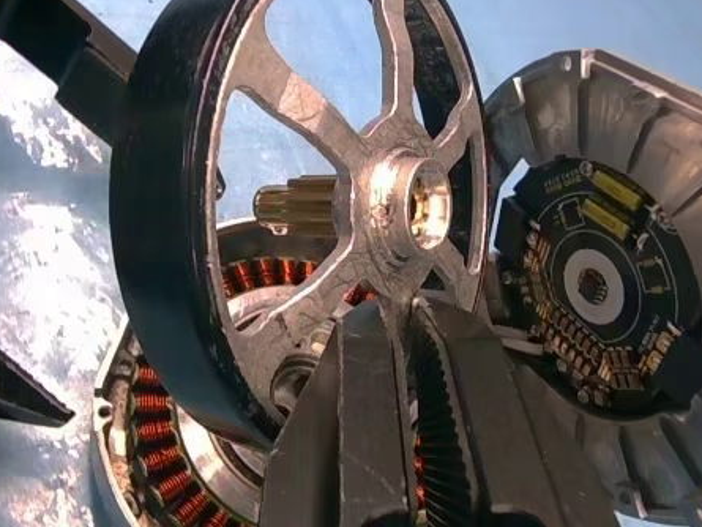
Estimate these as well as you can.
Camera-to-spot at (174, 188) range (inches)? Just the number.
3.0
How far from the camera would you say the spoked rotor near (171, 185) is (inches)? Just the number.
3.0
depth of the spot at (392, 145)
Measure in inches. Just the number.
4.3
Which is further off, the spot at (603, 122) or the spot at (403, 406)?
spot at (603, 122)
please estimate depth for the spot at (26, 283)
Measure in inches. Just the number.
6.7
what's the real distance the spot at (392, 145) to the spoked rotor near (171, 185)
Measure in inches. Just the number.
1.7
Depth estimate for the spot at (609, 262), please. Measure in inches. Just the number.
5.1
